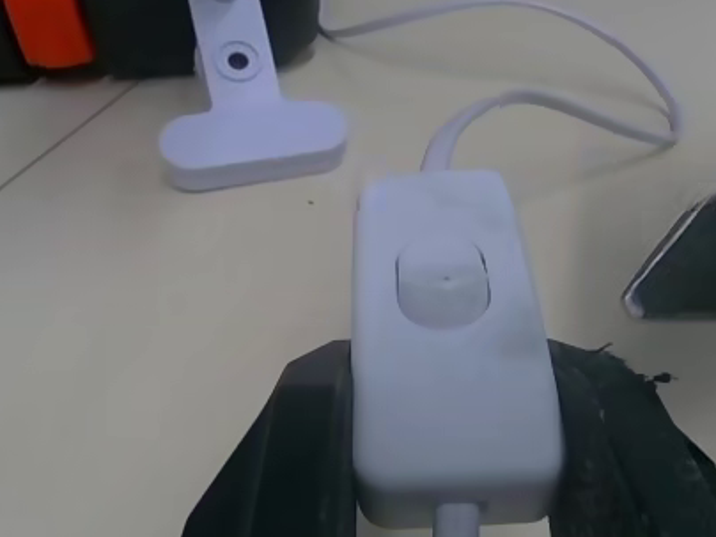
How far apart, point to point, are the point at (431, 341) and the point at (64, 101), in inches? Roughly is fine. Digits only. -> 12
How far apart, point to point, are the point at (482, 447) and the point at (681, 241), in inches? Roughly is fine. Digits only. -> 3
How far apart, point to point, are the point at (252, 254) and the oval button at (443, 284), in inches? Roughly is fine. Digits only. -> 7
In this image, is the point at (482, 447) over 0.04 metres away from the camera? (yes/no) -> Yes
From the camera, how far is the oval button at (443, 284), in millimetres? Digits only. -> 87
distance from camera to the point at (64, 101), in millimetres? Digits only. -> 344
